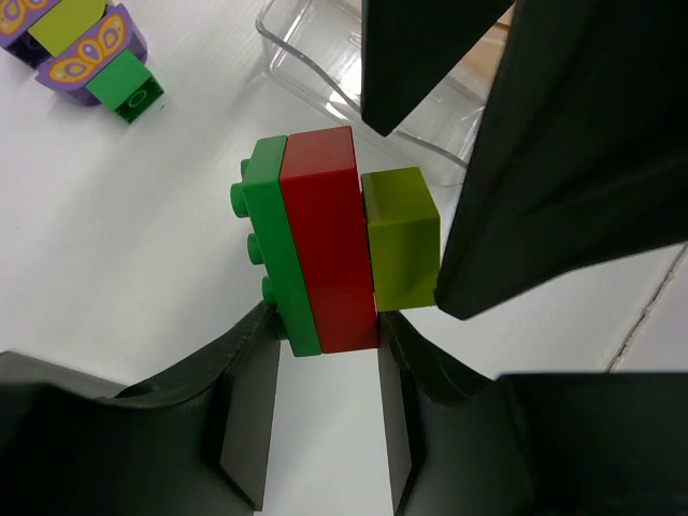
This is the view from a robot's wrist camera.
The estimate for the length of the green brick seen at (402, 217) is 4 centimeters.
